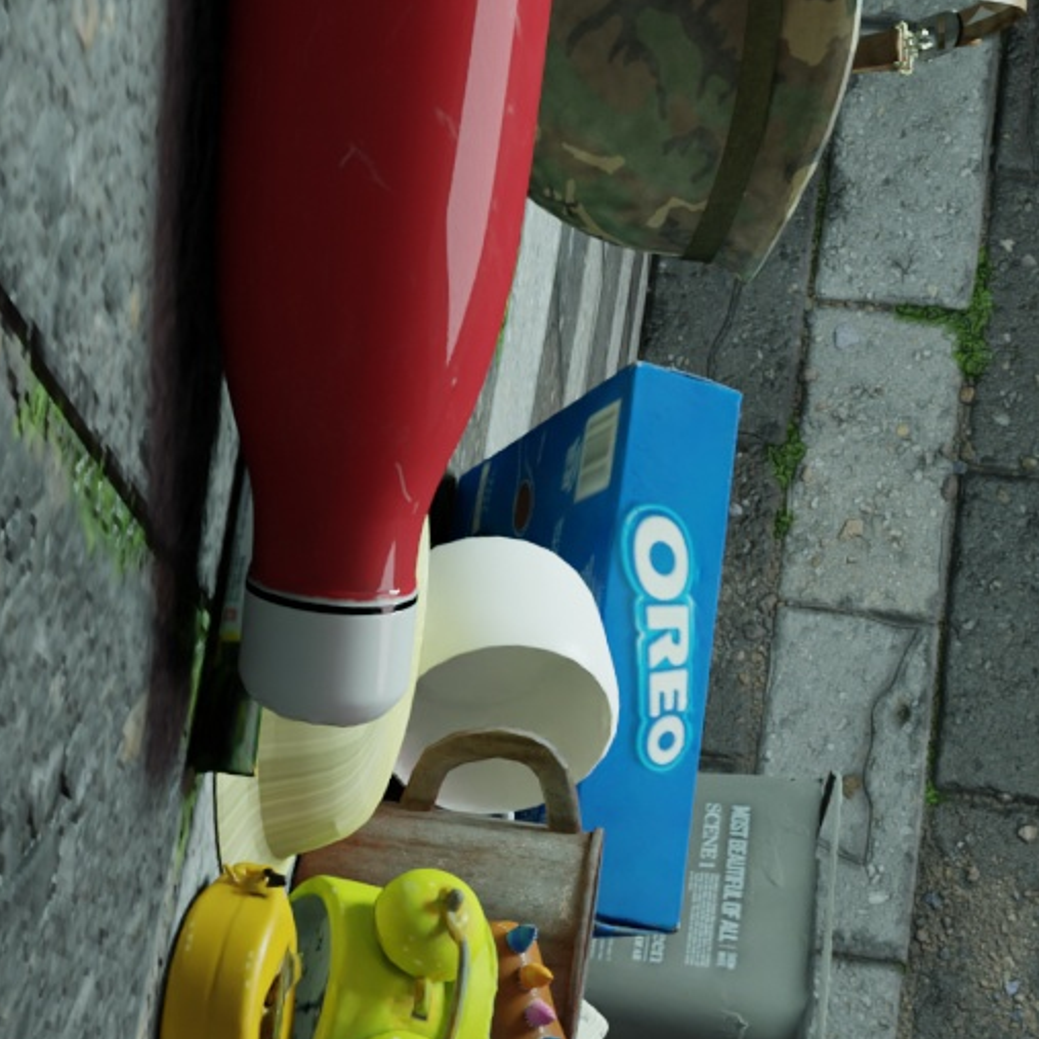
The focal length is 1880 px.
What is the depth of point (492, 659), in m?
0.69
